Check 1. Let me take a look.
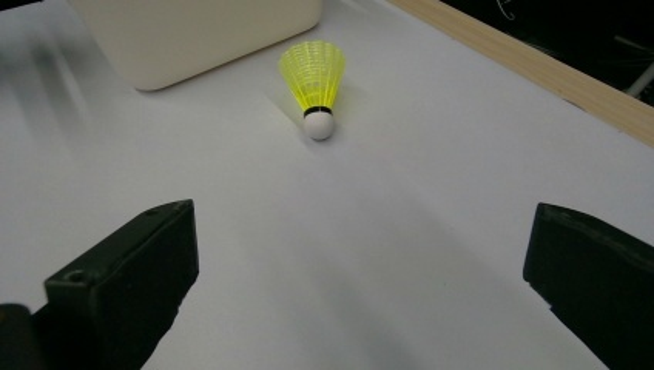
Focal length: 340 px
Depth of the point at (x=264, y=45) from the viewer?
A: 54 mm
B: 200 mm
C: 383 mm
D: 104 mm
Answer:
C
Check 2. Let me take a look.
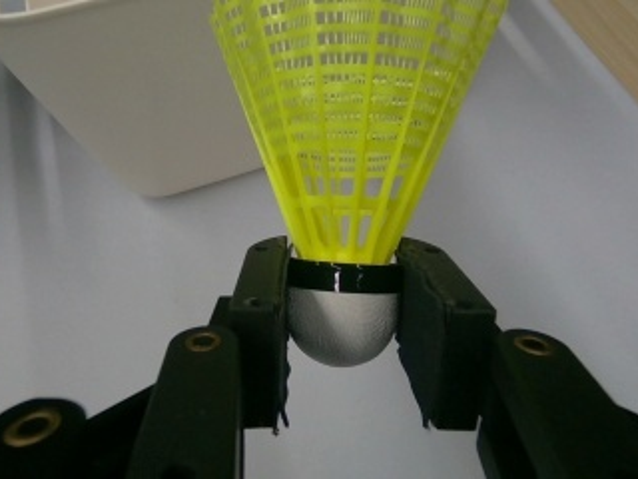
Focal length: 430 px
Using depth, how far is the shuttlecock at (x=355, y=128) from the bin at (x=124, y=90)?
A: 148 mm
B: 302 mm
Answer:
A
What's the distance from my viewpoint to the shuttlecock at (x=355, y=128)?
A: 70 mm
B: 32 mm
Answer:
A
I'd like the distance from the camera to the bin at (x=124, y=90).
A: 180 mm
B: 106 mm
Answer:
A
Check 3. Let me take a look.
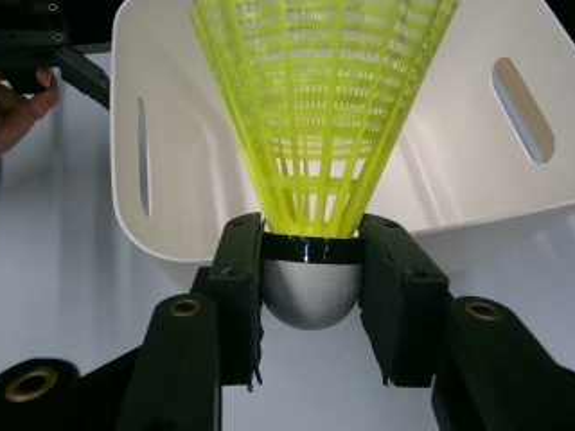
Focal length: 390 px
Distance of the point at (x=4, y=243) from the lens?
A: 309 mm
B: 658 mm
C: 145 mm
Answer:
A
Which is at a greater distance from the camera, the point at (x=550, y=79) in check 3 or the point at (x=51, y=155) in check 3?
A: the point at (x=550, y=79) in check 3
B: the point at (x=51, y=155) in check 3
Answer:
B
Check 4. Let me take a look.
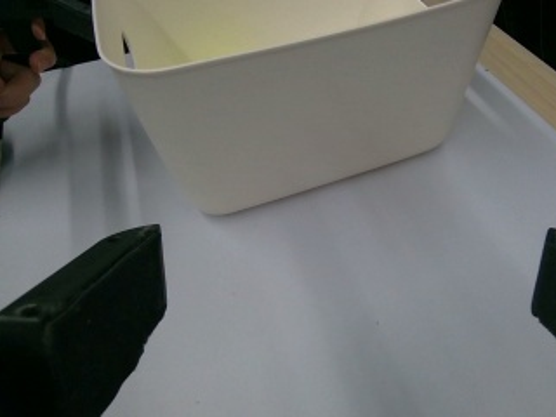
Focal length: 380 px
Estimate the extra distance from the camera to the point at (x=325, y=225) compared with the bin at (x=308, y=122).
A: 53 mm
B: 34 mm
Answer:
A
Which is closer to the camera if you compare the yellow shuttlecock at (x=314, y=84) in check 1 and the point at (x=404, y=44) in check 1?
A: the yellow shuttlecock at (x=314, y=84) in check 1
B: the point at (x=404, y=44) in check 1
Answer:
A
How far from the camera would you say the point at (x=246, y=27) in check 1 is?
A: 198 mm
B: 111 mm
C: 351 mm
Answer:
C
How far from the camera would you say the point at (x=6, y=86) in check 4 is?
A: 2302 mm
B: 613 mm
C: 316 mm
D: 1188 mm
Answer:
C
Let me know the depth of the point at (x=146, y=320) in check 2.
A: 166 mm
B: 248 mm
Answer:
B
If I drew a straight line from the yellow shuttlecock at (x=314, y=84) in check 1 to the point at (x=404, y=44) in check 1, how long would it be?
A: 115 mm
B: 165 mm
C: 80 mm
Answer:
B
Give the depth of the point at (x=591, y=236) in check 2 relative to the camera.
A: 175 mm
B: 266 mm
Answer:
B
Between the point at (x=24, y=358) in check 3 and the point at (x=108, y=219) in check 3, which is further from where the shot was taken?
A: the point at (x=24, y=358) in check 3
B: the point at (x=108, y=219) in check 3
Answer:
B
